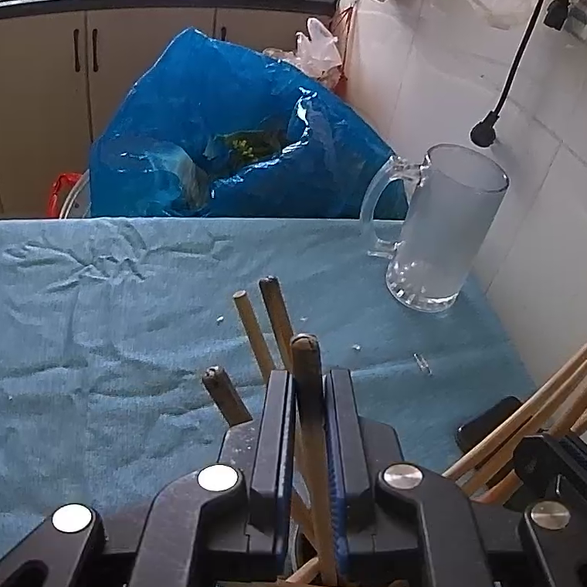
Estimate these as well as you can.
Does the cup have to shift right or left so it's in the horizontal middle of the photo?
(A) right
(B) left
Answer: (B)
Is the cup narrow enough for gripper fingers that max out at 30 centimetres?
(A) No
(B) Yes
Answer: (B)
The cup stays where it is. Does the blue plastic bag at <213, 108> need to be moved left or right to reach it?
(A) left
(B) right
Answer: (B)
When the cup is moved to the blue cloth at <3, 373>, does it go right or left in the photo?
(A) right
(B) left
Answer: (B)
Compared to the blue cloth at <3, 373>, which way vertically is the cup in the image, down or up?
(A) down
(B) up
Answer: (B)
